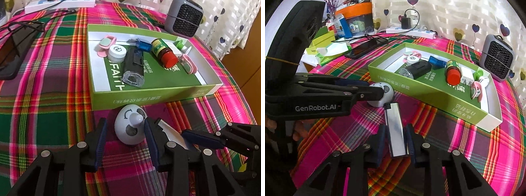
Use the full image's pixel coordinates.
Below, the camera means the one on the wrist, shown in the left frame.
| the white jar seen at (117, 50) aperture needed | 1.1 inches |
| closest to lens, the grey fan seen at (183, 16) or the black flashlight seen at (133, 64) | The black flashlight |
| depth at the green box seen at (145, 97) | 5.3 inches |
